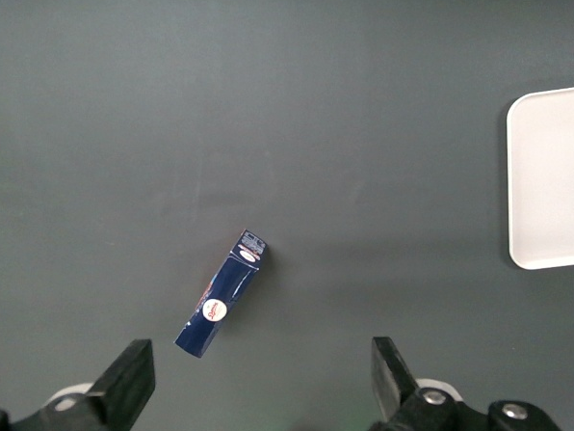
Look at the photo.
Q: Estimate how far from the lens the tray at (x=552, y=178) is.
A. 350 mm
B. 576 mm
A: B
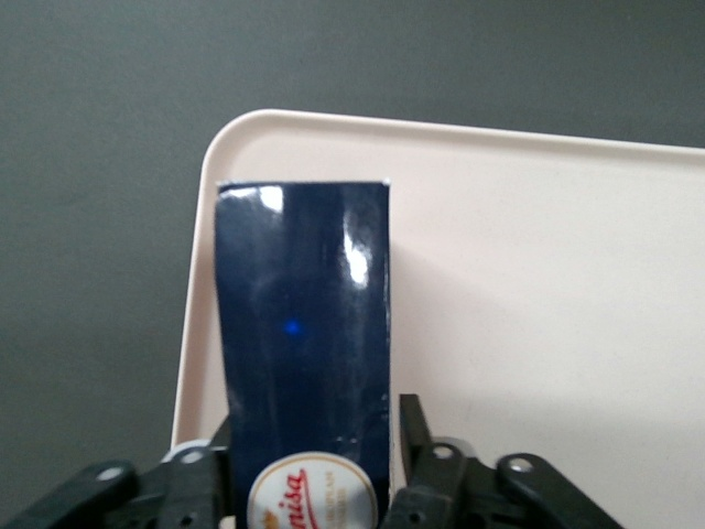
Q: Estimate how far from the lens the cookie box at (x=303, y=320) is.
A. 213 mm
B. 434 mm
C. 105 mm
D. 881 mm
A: C
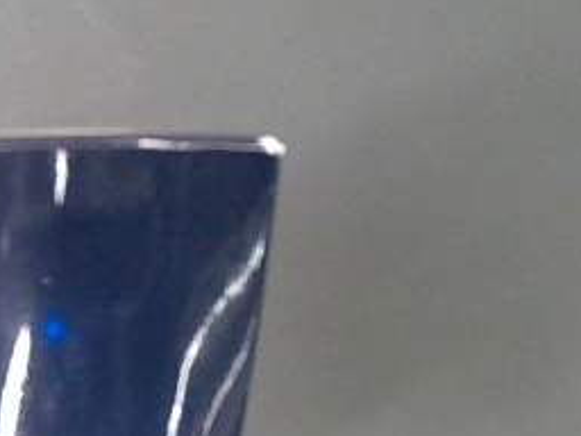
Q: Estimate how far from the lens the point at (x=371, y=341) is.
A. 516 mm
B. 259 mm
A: A
